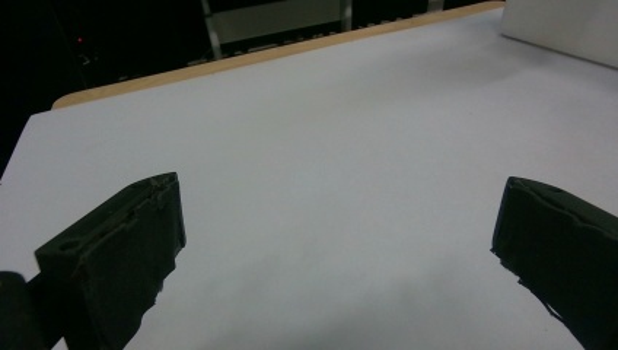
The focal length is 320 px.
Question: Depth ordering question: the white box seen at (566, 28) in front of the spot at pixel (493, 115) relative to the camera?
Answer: No.

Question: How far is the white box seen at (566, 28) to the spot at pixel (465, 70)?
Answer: The white box seen at (566, 28) and the spot at pixel (465, 70) are 12.3cm apart.

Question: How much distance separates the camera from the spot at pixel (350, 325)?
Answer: Judging by eye, the spot at pixel (350, 325) is 15.1cm from the camera.

